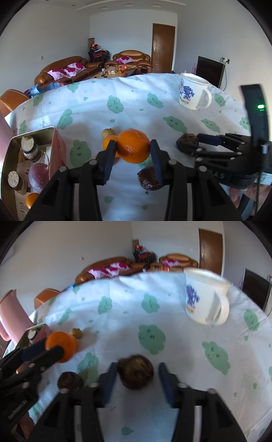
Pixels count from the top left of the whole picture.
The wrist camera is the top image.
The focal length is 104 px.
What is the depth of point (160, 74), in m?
0.369
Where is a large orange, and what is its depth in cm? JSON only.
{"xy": [133, 146], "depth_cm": 11.1}
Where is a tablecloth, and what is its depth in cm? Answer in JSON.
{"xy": [119, 105], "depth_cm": 29.2}
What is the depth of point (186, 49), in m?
2.324
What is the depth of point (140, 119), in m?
0.246
